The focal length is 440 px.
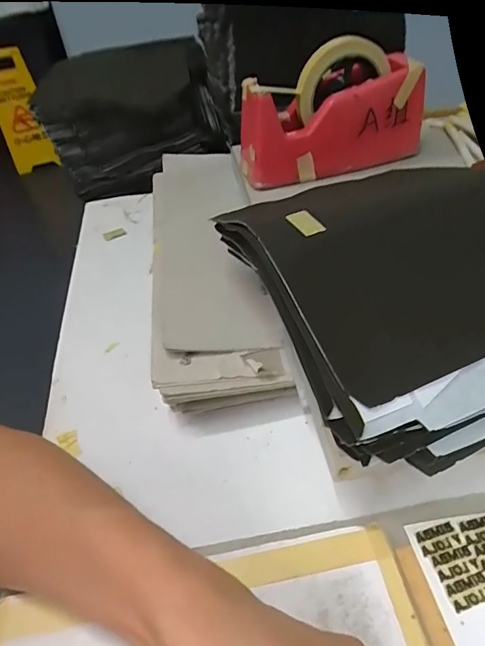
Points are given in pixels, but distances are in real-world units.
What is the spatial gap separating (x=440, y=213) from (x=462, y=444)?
16.2 cm

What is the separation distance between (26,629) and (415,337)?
0.312m

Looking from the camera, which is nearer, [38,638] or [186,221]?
[38,638]

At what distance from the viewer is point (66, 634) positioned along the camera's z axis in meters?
0.246

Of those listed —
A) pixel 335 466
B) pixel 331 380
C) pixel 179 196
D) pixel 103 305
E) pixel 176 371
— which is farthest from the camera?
pixel 179 196

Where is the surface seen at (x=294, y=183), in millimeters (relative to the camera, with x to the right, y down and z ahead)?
(58, -154, 485)

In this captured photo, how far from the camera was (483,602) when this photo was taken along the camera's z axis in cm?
25.3

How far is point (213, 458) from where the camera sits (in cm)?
33.1

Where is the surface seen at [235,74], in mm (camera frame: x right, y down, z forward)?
(-9, -328, 578)

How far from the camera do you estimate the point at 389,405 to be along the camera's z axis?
241 millimetres

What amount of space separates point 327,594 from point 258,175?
15.09 inches

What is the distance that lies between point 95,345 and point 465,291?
0.323 meters

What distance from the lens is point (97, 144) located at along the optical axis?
0.551 meters

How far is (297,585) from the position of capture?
259 mm

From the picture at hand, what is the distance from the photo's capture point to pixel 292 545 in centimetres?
27.5

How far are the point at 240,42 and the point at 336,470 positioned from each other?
53.7 cm

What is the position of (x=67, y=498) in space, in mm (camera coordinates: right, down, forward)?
(-96, 96, 240)

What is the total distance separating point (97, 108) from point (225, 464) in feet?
1.553

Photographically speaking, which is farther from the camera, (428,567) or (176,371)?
(176,371)

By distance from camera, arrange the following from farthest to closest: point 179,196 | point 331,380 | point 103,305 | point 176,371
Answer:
point 179,196
point 103,305
point 176,371
point 331,380

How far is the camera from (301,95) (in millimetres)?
453

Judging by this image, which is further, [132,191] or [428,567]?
[132,191]

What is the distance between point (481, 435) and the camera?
0.843 feet
